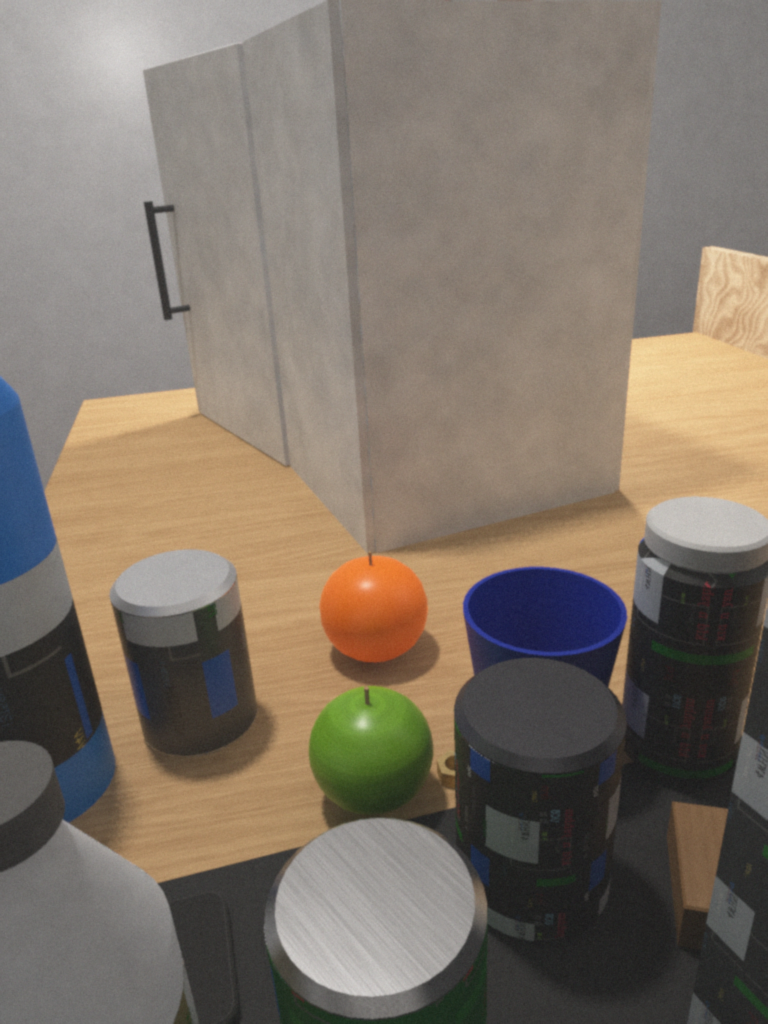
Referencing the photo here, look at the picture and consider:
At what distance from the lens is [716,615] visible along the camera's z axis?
15.06 inches

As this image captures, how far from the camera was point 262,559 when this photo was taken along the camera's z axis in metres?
0.704

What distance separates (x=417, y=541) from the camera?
2.353 ft

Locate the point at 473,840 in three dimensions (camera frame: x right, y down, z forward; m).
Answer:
(0.040, 0.146, 0.348)

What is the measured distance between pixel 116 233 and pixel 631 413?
6.355 ft

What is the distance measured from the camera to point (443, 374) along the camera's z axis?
2.168ft

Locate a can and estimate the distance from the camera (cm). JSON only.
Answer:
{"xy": [538, 793], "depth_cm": 31.5}

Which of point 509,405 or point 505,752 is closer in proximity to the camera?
point 505,752

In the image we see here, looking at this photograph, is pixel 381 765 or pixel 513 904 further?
pixel 381 765

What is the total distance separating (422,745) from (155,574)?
187mm

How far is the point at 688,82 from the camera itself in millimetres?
3105

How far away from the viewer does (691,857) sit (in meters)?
0.363

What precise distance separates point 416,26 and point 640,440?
1.733 ft

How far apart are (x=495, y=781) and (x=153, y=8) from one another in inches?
100.08

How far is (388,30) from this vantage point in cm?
53.9

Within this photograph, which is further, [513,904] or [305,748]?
[305,748]

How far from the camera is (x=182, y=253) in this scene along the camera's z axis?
3.188 feet

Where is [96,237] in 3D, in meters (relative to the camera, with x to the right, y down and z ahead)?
(-0.872, -0.833, 2.371)
